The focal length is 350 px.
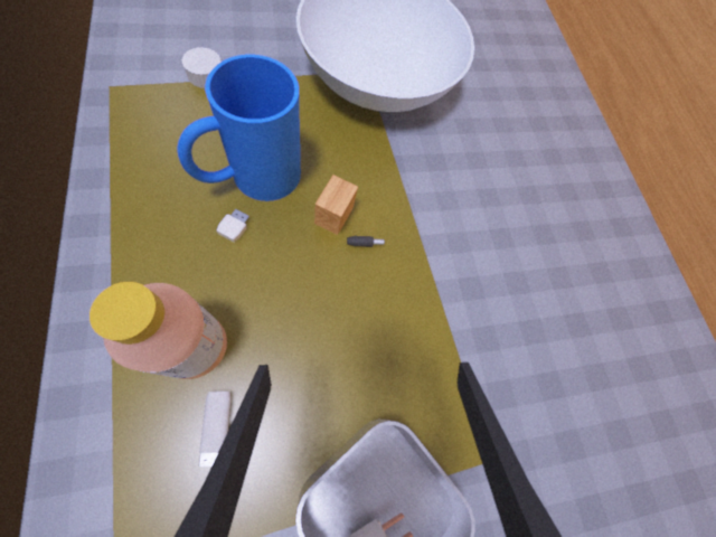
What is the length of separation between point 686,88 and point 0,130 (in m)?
1.07

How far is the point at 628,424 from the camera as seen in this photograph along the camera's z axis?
311 mm

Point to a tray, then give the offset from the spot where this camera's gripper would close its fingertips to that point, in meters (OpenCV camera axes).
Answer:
[383, 489], offset (0.016, 0.120, 0.108)

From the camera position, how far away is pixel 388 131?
15.43 inches

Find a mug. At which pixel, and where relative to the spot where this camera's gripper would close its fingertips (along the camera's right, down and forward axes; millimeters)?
(247, 141), offset (-85, -142, 107)

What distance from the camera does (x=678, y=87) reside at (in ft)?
1.61

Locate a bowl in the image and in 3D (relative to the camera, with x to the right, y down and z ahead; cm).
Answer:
(386, 49), at (3.5, -26.9, 43.1)

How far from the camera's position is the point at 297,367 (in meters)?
0.29

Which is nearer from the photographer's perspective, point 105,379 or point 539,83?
point 105,379

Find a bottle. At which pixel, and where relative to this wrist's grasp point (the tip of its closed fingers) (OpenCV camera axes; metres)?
(158, 330), offset (-0.110, -0.013, 0.033)

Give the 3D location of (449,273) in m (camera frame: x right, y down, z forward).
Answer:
(0.088, 0.005, 0.339)

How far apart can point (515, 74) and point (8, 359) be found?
87.6cm

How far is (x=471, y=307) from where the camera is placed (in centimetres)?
33.0

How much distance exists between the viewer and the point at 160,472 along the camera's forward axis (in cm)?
25.1

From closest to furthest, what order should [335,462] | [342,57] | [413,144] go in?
[335,462] < [413,144] < [342,57]

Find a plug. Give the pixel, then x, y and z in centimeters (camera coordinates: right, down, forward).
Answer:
(364,241), at (0.6, -2.6, 32.8)

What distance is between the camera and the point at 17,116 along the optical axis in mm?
641

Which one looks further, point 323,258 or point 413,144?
point 413,144

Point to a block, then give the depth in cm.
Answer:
(335, 205), 30.7 cm

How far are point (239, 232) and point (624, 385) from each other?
380mm

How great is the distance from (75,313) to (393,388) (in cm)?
26.4

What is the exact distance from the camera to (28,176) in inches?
25.74

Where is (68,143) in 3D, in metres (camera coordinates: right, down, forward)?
(-0.652, -0.281, 0.789)
